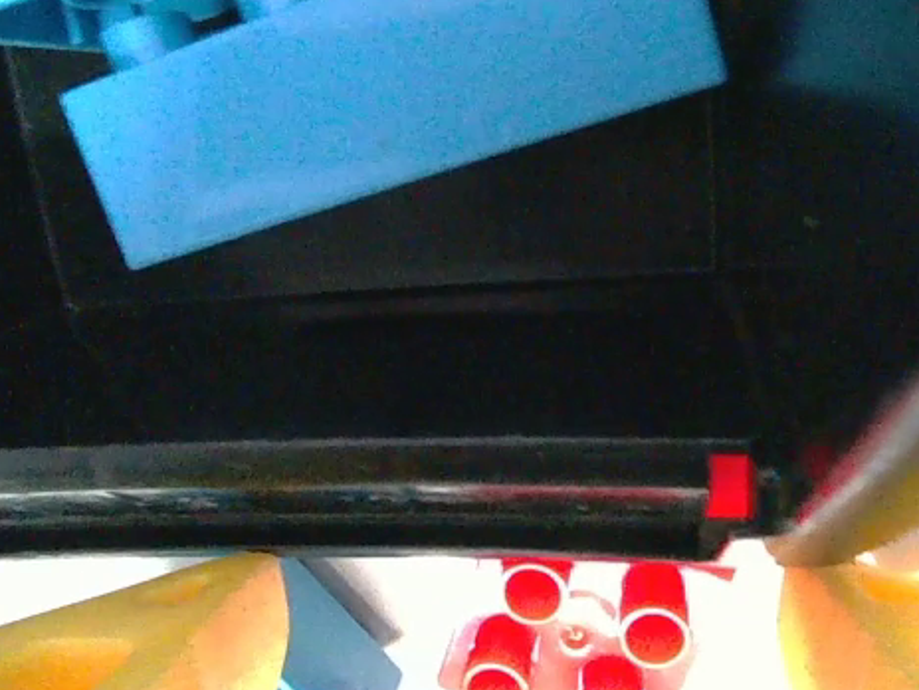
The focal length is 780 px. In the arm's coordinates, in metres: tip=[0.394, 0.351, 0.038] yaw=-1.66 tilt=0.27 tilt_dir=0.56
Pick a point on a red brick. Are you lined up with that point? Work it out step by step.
Red brick: pixel (577, 655)
Spot straight below the gripper: (541, 557)
Gap right in the image ≈ 0.005 m
Gap up in the image ≈ -0.017 m
Image right, in the arm's axes = (cos(yaw), sin(yaw)) = (cos(-1.66), sin(-1.66)) = (-0.089, -0.996)
Image up, in the arm's axes = (-sin(yaw), cos(yaw)) = (0.996, -0.089)
Move = gap right × image right + gap up × image up = 0.005 × (-0.089, -0.996) + (-0.017) × (0.996, -0.089) = (-0.017, -0.003) m
New position = tip + move = (0.394, 0.351) + (-0.017, -0.003) = (0.377, 0.348) m
Length of the move = √((-0.017)² + (-0.003)²) = 0.017 m
Lined up (within 0.02 m)? 0.017 < 0.02, so yes
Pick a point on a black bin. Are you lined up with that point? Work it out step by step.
Black bin: pixel (391, 476)
Spot straight below the gripper: (541, 557)
Gap right in the image ≈ -0.011 m
Gap up in the image ≈ 0.022 m
Image right, in the arm's axes = (cos(yaw), sin(yaw)) = (cos(-1.66), sin(-1.66)) = (-0.089, -0.996)
Image up, in the arm's axes = (-sin(yaw), cos(yaw)) = (0.996, -0.089)
Move = gap right × image right + gap up × image up = -0.011 × (-0.089, -0.996) + 0.022 × (0.996, -0.089) = (0.023, 0.009) m
New position = tip + move = (0.394, 0.351) + (0.023, 0.009) = (0.417, 0.360) m
Length of the move = √(0.023² + 0.009²) = 0.025 m
Lined up (within 0.02 m)? 0.025 ≥ 0.02, so no
